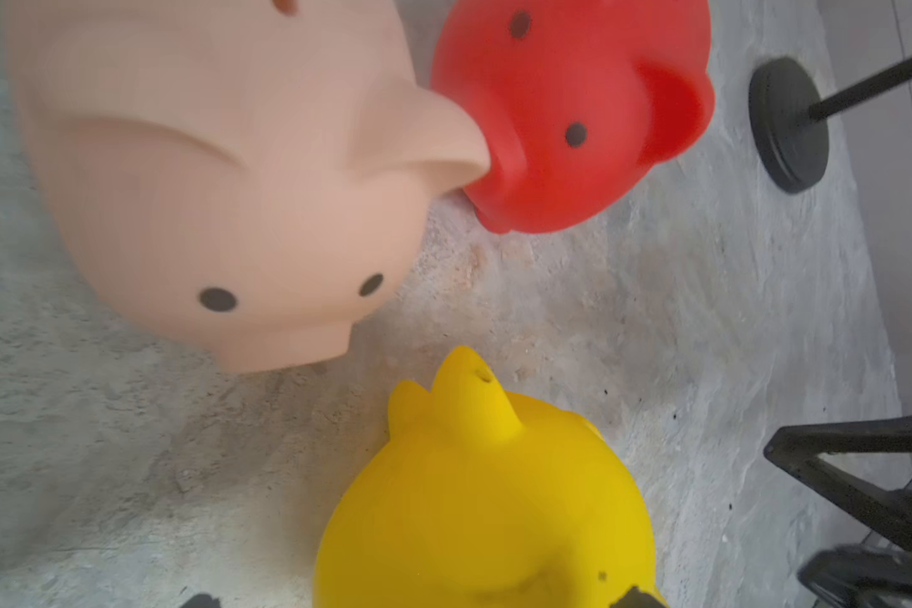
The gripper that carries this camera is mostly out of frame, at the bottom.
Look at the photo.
Measured along the approach axis, the fingertips are short of the pink pig at x=242, y=147 by 1.1 in.
To be level with the yellow piggy bank, the gripper must still advance 0.6 in.
In the tool frame, the up-or-down offset from the tool line to the pink pig at x=242, y=147 is 3.4 in up.
To line the gripper up with the yellow piggy bank, it needs to move 0.6 in to the right.
